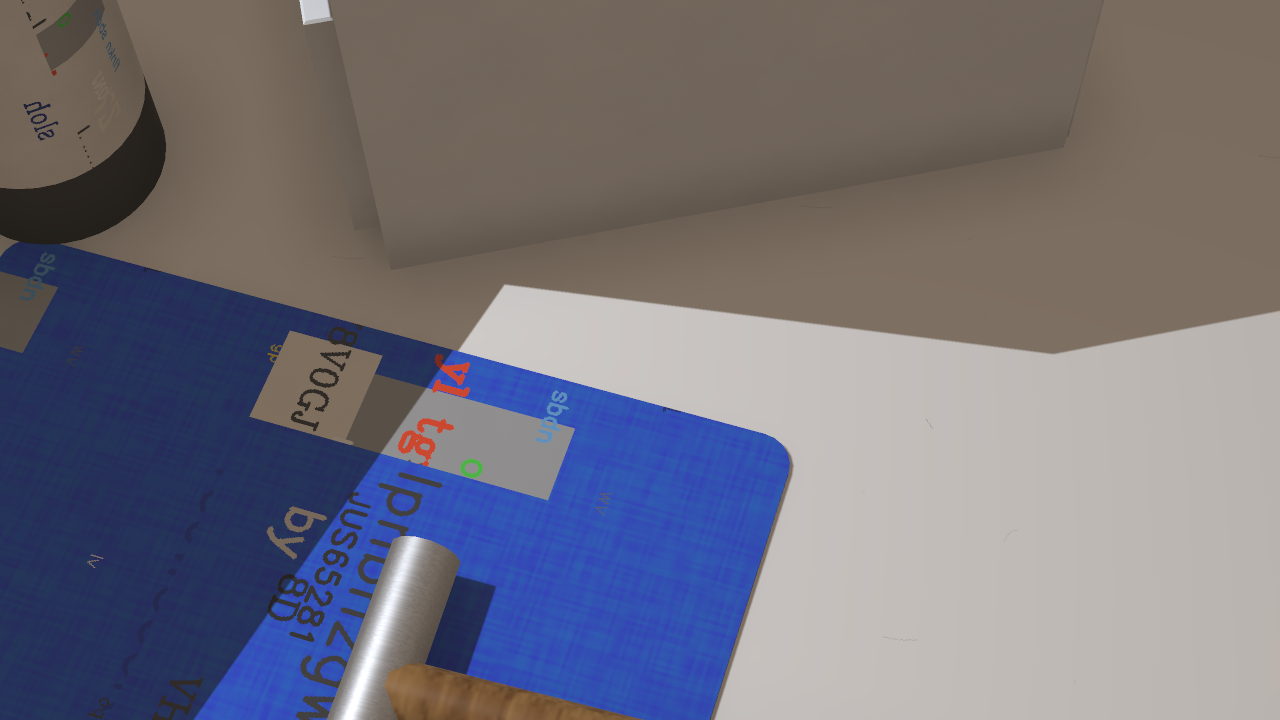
depth to the spot at pixel x=644, y=90	30.9 inches
depth of the spot at pixel x=550, y=52	29.7 inches
the spot at pixel x=138, y=549 depth value	31.0 inches
the spot at pixel x=1103, y=417 camera range	31.9 inches
the spot at pixel x=418, y=119 distance to camera	30.4 inches
range the spot at pixel x=1100, y=662 to the spot at pixel x=138, y=549	14.3 inches
estimated depth of the spot at pixel x=1100, y=662	29.9 inches
